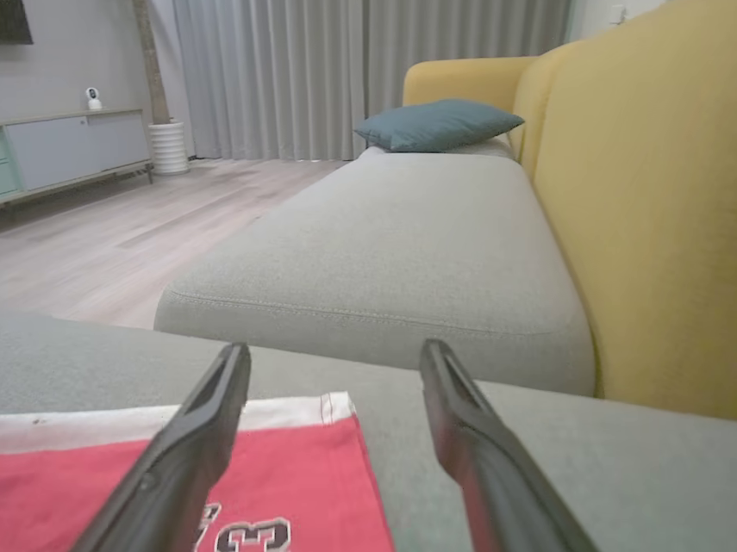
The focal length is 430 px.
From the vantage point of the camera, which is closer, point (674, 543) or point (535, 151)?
point (674, 543)

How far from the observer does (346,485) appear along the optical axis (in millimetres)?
192

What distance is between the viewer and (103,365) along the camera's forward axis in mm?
317

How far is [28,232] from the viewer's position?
6.378ft

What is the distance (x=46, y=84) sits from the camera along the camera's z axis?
98.50 inches

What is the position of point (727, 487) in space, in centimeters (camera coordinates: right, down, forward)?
(19.0, 11.2, 22.3)

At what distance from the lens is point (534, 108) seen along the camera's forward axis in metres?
1.46

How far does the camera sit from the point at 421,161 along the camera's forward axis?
1.27m

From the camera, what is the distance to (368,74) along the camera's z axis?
351.2 cm

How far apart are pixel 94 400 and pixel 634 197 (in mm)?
538

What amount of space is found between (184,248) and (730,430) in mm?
1766

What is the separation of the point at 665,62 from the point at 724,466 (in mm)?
417

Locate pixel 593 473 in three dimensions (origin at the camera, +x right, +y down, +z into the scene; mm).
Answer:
(121, 106, 227)

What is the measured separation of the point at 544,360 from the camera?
45.8 centimetres

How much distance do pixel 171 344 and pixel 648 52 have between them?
2.055 ft

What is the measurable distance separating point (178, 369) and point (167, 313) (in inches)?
10.42

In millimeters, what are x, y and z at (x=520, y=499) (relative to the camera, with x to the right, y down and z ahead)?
(24, 35, 66)

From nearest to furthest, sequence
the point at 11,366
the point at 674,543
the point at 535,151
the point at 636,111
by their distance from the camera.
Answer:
1. the point at 674,543
2. the point at 11,366
3. the point at 636,111
4. the point at 535,151

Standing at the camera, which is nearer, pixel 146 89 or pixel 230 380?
pixel 230 380

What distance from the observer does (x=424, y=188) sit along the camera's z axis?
95.3 centimetres

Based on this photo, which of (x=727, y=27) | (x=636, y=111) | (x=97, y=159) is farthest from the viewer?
(x=97, y=159)

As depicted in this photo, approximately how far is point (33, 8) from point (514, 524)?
3.45 metres

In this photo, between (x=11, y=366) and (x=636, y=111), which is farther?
(x=636, y=111)
